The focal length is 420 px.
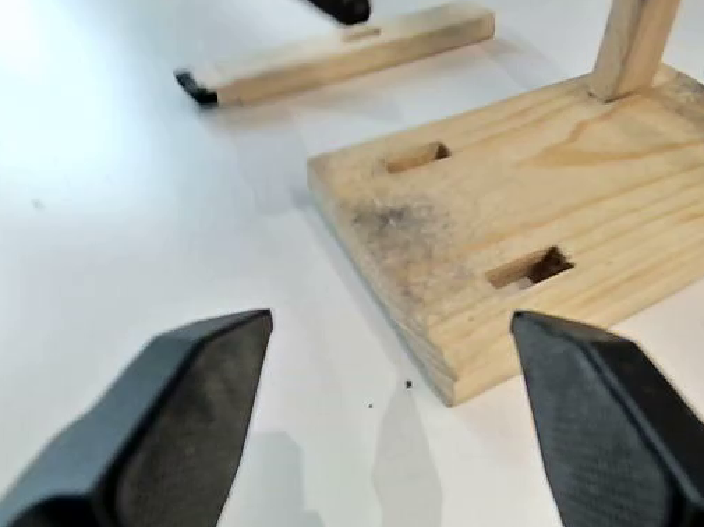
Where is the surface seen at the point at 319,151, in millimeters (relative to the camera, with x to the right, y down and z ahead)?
(-19, -66, 263)

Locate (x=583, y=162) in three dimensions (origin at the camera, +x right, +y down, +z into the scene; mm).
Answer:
(112, -49, 205)

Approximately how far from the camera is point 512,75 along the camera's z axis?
31.7cm

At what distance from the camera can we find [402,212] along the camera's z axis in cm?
18.9

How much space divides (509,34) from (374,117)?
167 millimetres

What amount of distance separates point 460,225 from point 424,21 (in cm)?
22.5

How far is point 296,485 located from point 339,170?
14.1cm

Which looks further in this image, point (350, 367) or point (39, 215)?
point (39, 215)

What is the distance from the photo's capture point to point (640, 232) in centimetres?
17.3

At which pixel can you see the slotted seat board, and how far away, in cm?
[582, 216], 18.1 cm

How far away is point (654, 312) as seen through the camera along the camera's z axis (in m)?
0.174

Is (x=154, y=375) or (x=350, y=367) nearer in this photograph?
(x=154, y=375)

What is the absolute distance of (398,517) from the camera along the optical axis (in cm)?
12.8

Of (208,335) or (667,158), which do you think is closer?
(208,335)

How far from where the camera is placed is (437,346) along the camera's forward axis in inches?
5.64

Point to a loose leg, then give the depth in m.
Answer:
(345, 55), 0.313 m

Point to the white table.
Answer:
(95,202)

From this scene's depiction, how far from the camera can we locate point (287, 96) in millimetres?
308

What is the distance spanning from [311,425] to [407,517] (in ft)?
0.150

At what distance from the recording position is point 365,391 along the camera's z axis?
0.521ft
